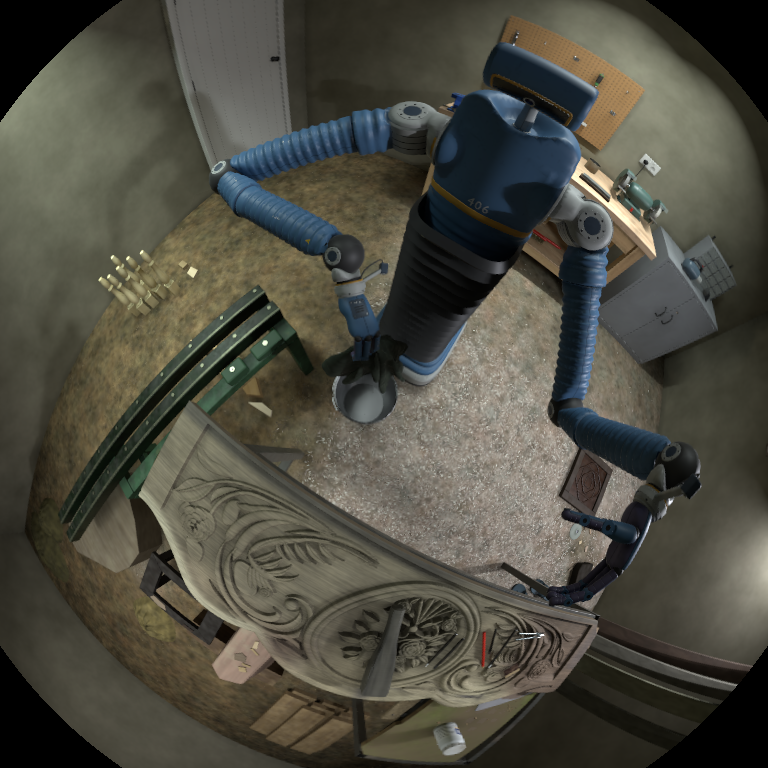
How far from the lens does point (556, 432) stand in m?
1.535

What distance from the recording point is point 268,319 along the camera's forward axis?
3.208 ft

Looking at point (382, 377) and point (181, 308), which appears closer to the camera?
point (382, 377)

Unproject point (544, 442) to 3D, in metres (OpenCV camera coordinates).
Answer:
(0.991, 0.361, 1.510)

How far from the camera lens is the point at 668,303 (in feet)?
3.880

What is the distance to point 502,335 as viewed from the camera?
64.90 inches

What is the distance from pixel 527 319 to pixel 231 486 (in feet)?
6.203

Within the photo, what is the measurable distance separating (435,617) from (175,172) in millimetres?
2844

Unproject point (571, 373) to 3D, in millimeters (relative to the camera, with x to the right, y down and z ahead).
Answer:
(496, -28, 627)

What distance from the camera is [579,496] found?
1428 mm

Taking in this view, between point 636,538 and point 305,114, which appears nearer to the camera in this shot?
point 636,538

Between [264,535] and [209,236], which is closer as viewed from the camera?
[264,535]

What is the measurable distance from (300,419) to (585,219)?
4.623ft

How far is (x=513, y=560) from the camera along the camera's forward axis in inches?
51.57

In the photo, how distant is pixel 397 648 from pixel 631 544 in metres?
0.603

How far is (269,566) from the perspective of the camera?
506 mm

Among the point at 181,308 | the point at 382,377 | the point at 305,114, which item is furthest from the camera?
the point at 305,114

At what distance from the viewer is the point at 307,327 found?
4.966ft

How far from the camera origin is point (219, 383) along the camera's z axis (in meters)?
0.969

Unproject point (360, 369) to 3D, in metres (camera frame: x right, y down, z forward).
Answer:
(-0.064, -0.040, 0.761)

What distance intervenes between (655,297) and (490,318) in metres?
1.321

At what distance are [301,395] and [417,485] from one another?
2.500 ft

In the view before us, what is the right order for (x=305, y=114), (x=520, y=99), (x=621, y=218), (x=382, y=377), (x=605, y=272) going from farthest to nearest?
(x=305, y=114) → (x=621, y=218) → (x=382, y=377) → (x=605, y=272) → (x=520, y=99)
